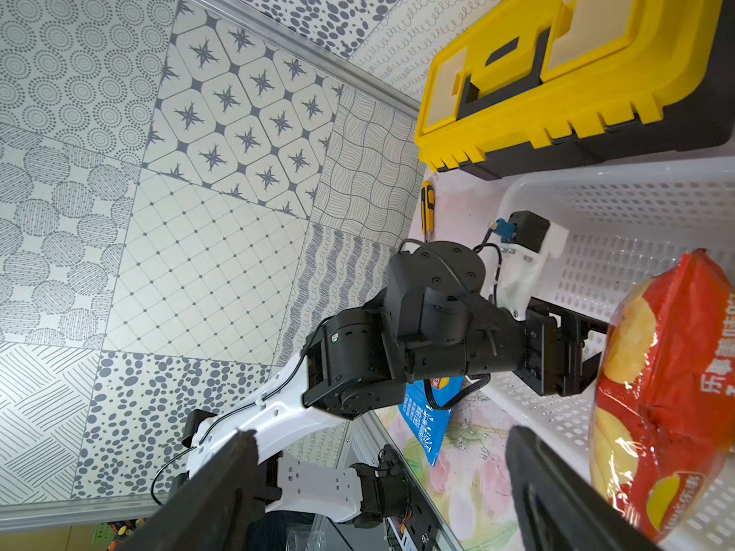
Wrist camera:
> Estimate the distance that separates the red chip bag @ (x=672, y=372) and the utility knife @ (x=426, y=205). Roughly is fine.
60 cm
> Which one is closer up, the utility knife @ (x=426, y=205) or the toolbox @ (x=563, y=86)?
The toolbox
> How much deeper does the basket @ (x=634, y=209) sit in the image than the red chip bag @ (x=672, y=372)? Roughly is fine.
16 cm
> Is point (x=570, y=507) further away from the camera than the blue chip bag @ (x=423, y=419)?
No
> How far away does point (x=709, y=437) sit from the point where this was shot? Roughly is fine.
16 cm
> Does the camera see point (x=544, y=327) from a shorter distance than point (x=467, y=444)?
Yes
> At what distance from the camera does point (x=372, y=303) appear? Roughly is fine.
30 cm
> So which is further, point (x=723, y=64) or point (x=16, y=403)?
Point (x=16, y=403)
